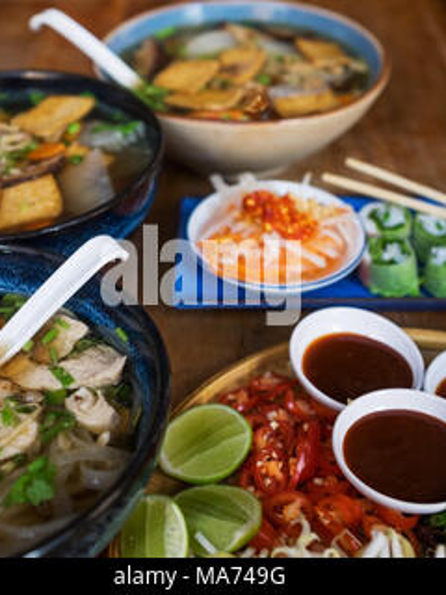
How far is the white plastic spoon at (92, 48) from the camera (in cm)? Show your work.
Opposite edges: (34, 15), (142, 82)
True size parallel to the image plane: about 9.8 cm
Size in the image = sqrt((142 - 34)^2 + (82 - 15)^2) = 127 px
Focal length: about 730 px
Distance = focal length * true size / size in the image = 730 * 9.8 / 127 = 56.3 cm
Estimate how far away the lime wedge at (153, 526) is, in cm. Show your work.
Opposite edges: (118, 537), (188, 537)
True size parallel to the image plane: about 3.0 cm
Size in the image = 188 - 118 = 70 px
Distance = focal length * true size / size in the image = 730 * 3.0 / 70 = 31.3 cm
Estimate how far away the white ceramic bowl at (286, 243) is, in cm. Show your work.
Opposite edges: (186, 225), (364, 248)
True size parallel to the image plane: about 12.0 cm
Size in the image = sqrt((364 - 186)^2 + (248 - 225)^2) = 179 px
Distance = focal length * true size / size in the image = 730 * 12.0 / 179 = 48.9 cm
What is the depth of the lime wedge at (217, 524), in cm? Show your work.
Opposite edges: (177, 505), (261, 505)
True size parallel to the image plane: about 3.7 cm
Size in the image = 261 - 177 = 84 px
Distance = focal length * true size / size in the image = 730 * 3.7 / 84 = 32.2 cm
